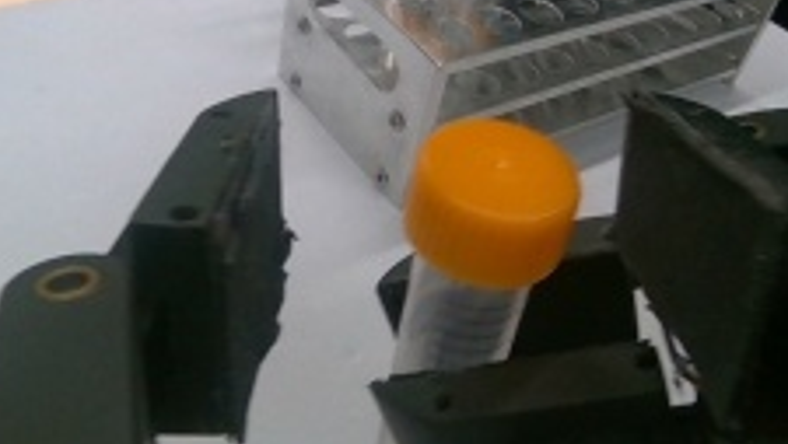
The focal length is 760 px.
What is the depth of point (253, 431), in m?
0.23
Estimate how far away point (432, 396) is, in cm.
10.2
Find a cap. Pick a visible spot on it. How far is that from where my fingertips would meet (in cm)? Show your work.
Where the fingertips would meet: pixel (441, 152), depth ≈ 11.2 cm
Cap: pixel (495, 183), depth ≈ 9.3 cm
Forward = object depth - fingertip depth = 9.3 - 11.2 = -1.9 cm
Right of the fingertips ≈ 0.5 cm
Down from the fingertips ≈ 0.3 cm
Straight-line distance = √(forward² + right² + down²) = √((-1.9)² + 0.5² + 0.3²) = 2.0 cm
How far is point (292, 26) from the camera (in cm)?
34.4
